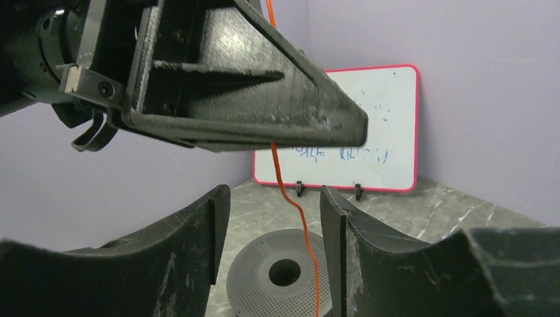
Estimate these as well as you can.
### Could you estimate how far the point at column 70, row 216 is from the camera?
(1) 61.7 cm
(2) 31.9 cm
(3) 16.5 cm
(1)

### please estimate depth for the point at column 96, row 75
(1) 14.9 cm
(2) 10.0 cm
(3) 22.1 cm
(2)

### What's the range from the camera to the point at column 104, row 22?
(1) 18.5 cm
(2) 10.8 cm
(2)

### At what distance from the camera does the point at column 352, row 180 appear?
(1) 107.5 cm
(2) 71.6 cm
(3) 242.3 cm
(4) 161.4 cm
(2)

